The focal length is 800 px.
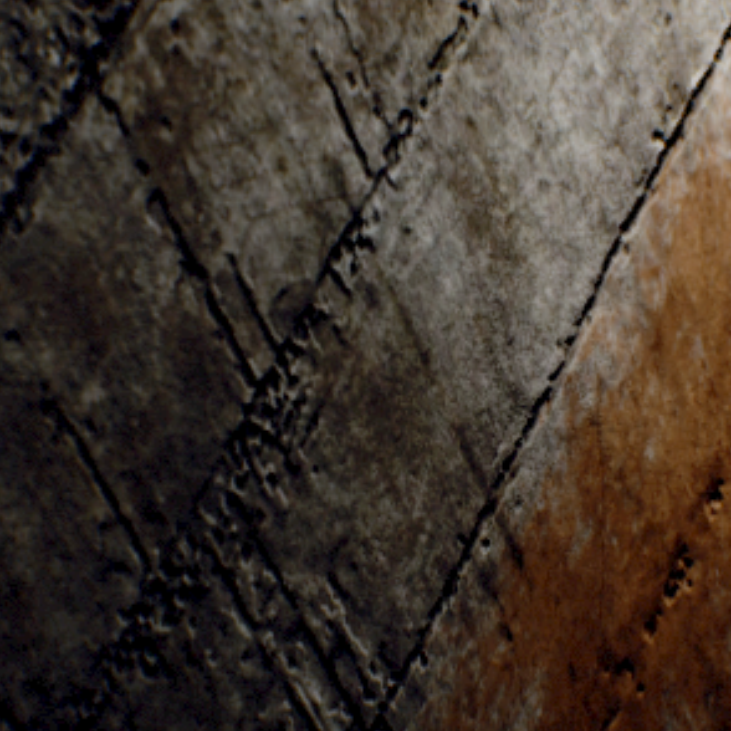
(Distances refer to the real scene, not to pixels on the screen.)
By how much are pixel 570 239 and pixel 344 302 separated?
0.88ft

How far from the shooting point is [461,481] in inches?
34.2

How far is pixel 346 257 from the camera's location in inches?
32.5

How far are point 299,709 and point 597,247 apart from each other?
1.98ft

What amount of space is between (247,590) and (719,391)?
1.98 ft

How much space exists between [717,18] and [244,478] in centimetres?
75

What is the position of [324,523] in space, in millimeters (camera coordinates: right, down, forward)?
(-38, 166, 837)

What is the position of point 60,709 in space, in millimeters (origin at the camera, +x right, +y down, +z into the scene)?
(-286, 331, 790)

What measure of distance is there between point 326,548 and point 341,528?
0.08 feet

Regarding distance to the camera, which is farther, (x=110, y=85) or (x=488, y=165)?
(x=488, y=165)

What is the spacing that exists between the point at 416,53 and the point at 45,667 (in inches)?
27.7

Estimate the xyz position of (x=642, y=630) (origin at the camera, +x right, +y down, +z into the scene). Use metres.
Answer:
(0.34, 0.33, 0.94)

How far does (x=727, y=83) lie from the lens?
0.91 m

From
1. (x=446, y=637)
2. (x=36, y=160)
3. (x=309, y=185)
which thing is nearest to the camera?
(x=36, y=160)

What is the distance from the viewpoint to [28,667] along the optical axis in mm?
779

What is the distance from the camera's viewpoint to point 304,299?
2.68ft

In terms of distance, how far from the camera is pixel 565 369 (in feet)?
2.92

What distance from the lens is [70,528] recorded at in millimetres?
778

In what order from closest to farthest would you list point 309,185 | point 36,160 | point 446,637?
point 36,160
point 309,185
point 446,637

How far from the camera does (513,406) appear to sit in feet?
2.88

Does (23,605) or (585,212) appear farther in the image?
(585,212)

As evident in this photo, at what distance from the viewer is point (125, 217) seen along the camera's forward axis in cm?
77
